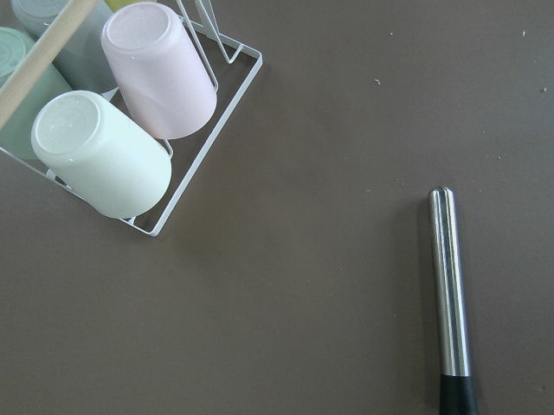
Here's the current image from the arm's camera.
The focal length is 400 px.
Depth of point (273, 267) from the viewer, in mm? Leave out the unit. 394
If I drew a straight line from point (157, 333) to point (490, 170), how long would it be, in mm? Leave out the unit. 367
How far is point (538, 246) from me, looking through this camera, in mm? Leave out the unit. 389
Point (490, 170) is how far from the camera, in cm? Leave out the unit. 41.0
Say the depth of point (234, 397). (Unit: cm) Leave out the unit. 36.6
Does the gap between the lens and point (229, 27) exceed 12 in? Yes
